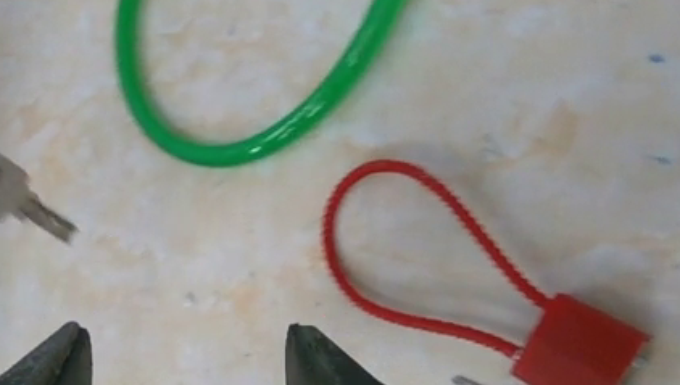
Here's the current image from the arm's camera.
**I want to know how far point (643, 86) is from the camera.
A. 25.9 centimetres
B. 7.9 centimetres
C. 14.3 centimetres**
A.

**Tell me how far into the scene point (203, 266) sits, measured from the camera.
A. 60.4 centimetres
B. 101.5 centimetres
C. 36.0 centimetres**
C.

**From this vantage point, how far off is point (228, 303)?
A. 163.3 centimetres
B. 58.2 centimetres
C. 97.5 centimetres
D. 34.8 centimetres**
D.

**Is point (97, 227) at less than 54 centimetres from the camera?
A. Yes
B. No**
A.

